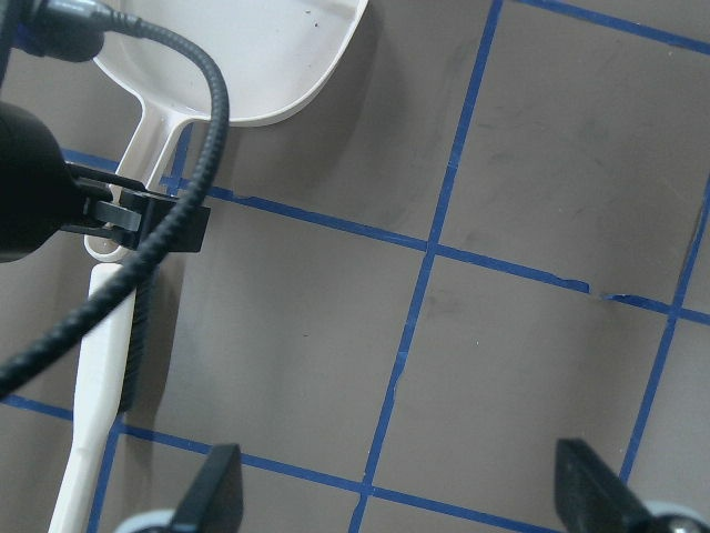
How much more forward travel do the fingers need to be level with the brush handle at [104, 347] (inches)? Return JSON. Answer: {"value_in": 10.3}
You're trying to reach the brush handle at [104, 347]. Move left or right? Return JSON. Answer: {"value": "left"}
